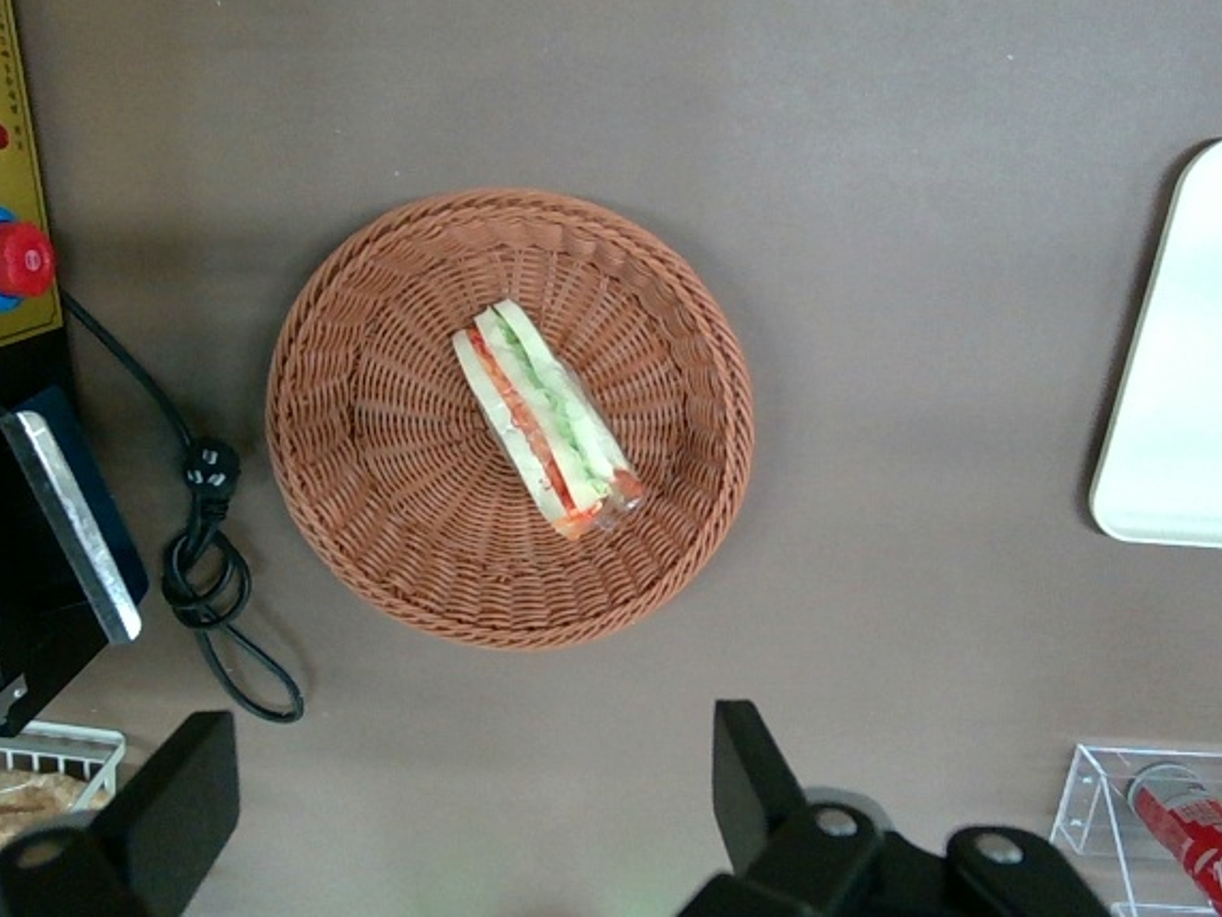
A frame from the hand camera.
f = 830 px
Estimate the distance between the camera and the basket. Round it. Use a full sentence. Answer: The depth of the basket is 0.55 m.
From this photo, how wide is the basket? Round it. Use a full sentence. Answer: The width across the basket works out to 0.29 m.
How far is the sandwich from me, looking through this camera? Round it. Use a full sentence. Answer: The distance between the lens and the sandwich is 0.45 m.
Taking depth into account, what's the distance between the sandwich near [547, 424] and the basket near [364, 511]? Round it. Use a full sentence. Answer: Between the sandwich and the basket, the distance is 0.17 m.
